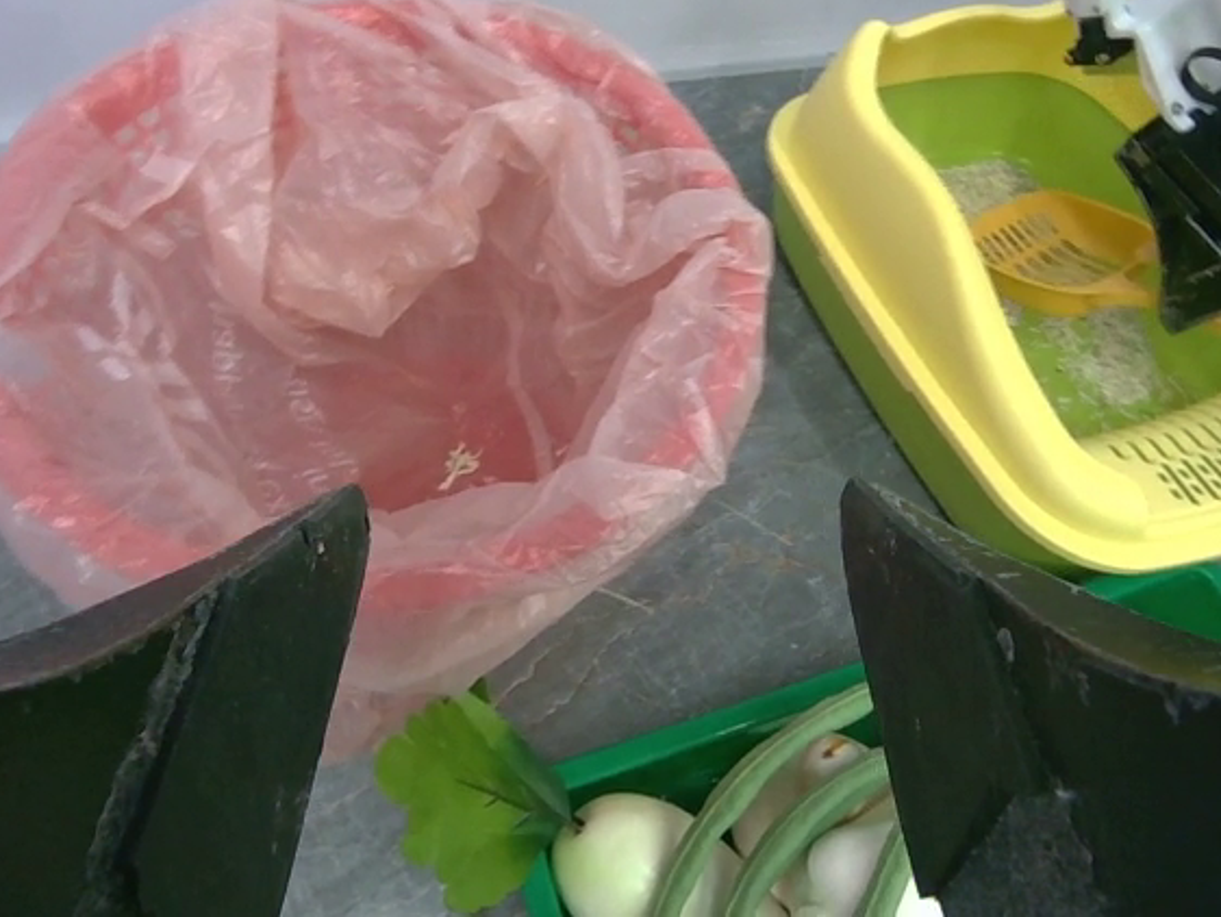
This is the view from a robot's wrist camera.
> the bag, width
Options: 0.062 m | 0.160 m | 0.099 m | 0.256 m
0.256 m
> hey which is further back, the orange slotted scoop or the litter box at [1109, 444]
Options: the orange slotted scoop | the litter box
the orange slotted scoop
